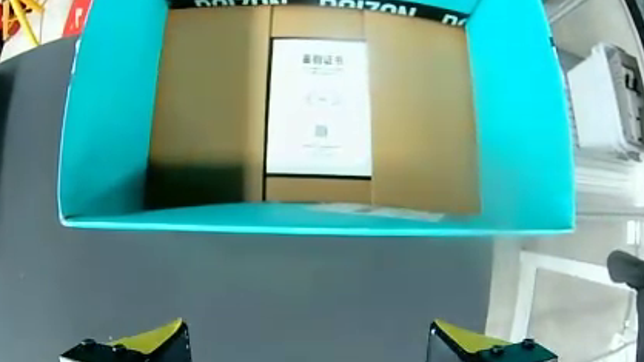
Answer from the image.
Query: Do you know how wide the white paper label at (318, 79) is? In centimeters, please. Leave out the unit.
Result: 11.2
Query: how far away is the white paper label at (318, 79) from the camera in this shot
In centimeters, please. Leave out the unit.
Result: 34.8
